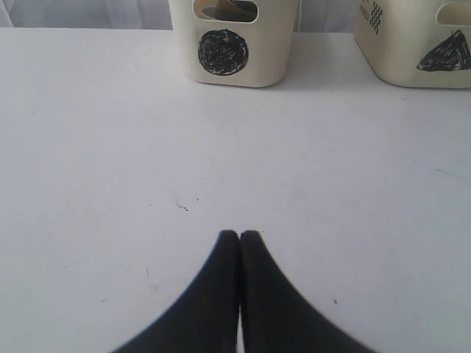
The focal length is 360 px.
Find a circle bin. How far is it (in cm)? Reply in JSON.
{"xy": [234, 42], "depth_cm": 45.2}
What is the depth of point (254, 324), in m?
0.070
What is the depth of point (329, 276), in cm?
27.5
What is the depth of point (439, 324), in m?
0.247
